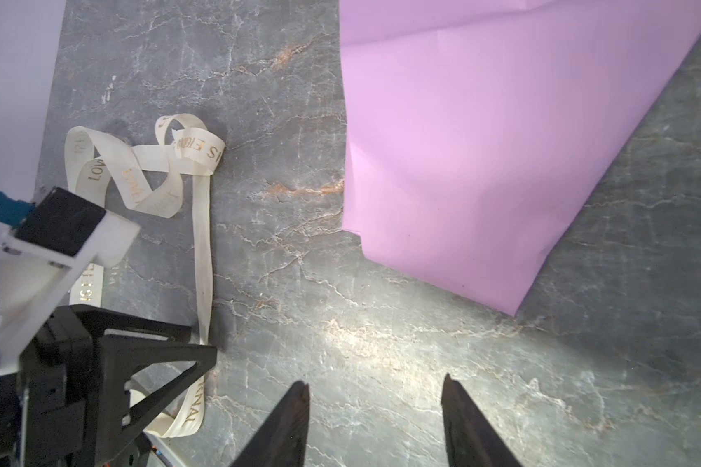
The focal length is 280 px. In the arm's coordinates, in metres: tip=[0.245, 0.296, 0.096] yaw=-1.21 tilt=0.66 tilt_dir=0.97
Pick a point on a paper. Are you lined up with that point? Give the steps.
Paper: at (501, 96)
Going straight down, the gripper lands at: (427, 332)
Offset right in the picture: about 0.043 m
Offset up in the picture: about 0.106 m
Picture right, in the arm's axes = (cos(yaw), sin(yaw)) = (cos(-1.21), sin(-1.21)) = (0.353, -0.936)
Picture up, in the arm's axes = (-sin(yaw), cos(yaw)) = (0.936, 0.353)
Move = offset right * picture right + offset up * picture up = 0.043 * (0.353, -0.936) + 0.106 * (0.936, 0.353) = (0.114, -0.003) m
Target = tip + move = (0.245, 0.296) + (0.114, -0.003) = (0.359, 0.293) m
Distance to move = sqrt(0.114^2 + (-0.003)^2) = 0.114 m
Lined up (within 0.02 m)? 0.114 >= 0.02, so no
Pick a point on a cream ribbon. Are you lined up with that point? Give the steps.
Cream ribbon: at (193, 155)
Going straight down, the gripper lands at: (427, 332)
Offset right in the picture: about -0.187 m
Offset up in the picture: about 0.122 m
Picture right, in the arm's axes = (cos(yaw), sin(yaw)) = (cos(-1.21), sin(-1.21)) = (0.353, -0.936)
Picture up, in the arm's axes = (-sin(yaw), cos(yaw)) = (0.936, 0.353)
Move = offset right * picture right + offset up * picture up = -0.187 * (0.353, -0.936) + 0.122 * (0.936, 0.353) = (0.048, 0.218) m
Target = tip + move = (0.245, 0.296) + (0.048, 0.218) = (0.293, 0.514) m
Distance to move = sqrt(0.048^2 + 0.218^2) = 0.223 m
Lined up (within 0.02 m)? 0.223 >= 0.02, so no
